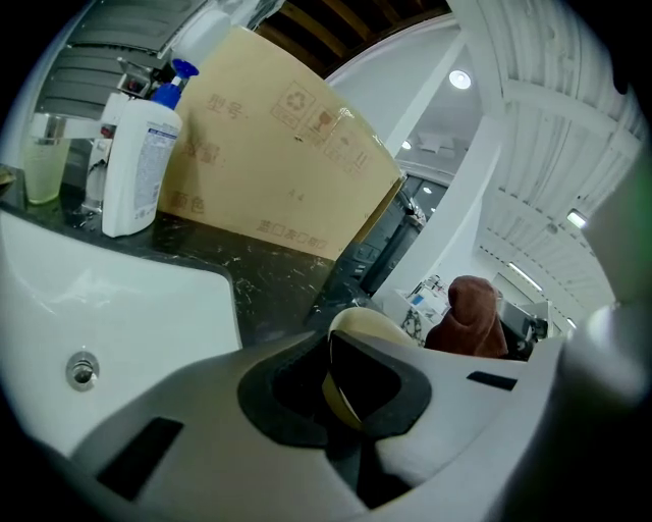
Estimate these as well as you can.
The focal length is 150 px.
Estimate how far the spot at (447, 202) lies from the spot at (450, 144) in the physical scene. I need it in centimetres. Approximately 439.2 centimetres
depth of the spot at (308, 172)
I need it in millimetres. Approximately 284 millimetres
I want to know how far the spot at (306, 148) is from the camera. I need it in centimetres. Approximately 25.0 centimetres
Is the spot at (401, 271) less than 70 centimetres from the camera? No
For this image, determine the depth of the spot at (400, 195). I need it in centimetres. Approximately 89.4 centimetres
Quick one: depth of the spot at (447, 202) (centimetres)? Approximately 102.7 centimetres
